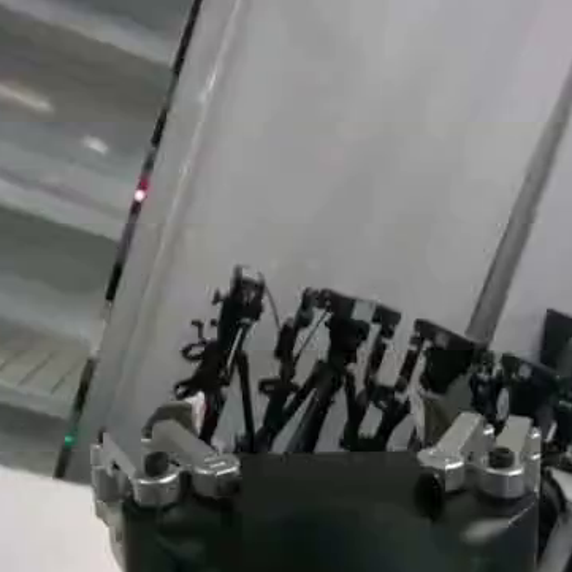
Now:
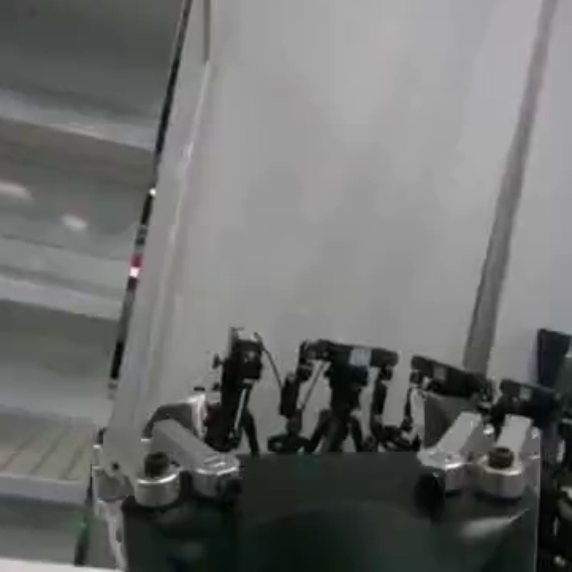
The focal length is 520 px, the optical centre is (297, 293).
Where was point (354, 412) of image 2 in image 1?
[350, 366]
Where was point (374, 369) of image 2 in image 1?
[376, 326]
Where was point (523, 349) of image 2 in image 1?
[531, 324]
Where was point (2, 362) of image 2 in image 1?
[2, 270]
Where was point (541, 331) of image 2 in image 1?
[550, 312]
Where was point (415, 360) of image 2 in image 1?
[419, 324]
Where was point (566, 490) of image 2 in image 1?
[550, 470]
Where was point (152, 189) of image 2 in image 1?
[167, 111]
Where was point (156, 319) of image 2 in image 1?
[161, 247]
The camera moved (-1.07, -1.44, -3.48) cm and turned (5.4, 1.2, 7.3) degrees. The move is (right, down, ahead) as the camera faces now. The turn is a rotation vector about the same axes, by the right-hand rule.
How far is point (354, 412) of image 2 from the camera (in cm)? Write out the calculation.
Same point in image 1: (350, 366)
Lens distortion: small
Without the rotation = (350, 366) rotated by (-5.4, -1.2, -7.3) degrees = (352, 410)
Parallax in x = 352 - 354 = -2 px, too small to triangulate
Estimated depth ~ 130.6 cm
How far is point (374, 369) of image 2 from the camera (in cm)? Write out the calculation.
Same point in image 1: (376, 326)
Lens distortion: small
Without the rotation = (376, 326) rotated by (-5.4, -1.2, -7.3) degrees = (372, 366)
Parallax in y = 366 - 369 = -3 px, too small to triangulate
Estimated depth ~ 134.7 cm
